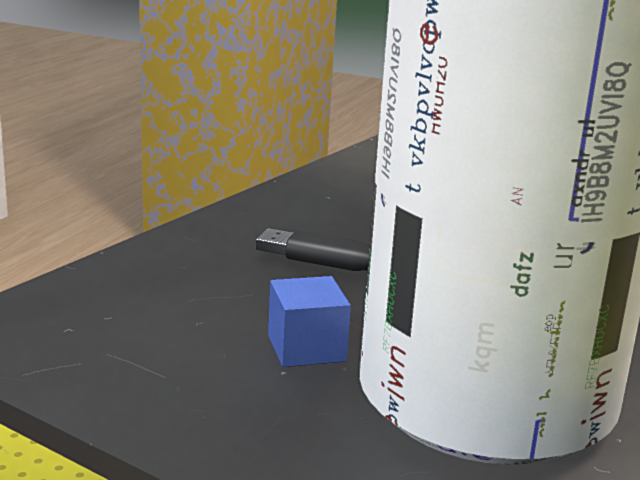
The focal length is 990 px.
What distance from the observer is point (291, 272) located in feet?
1.17

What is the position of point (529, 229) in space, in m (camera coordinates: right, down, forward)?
(0.047, -0.002, 0.223)

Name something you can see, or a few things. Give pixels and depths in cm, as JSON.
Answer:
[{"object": "USB stick", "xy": [316, 248], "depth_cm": 36.0}]

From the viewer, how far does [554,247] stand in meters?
0.23

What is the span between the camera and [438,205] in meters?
0.23

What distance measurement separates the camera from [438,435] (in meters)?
0.25

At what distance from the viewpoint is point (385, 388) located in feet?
0.85

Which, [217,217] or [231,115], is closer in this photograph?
[217,217]

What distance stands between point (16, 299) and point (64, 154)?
3.40 metres

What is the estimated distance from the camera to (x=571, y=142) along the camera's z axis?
21.5 cm

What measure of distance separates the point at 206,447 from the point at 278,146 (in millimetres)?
2633

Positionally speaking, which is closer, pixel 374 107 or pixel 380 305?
pixel 380 305

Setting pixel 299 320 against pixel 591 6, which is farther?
pixel 299 320

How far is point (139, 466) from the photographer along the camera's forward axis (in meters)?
0.25

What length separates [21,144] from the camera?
368.8 cm

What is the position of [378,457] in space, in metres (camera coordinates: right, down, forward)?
(0.015, 0.056, 0.255)

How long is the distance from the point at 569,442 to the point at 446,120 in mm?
89

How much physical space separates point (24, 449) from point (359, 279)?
294 mm
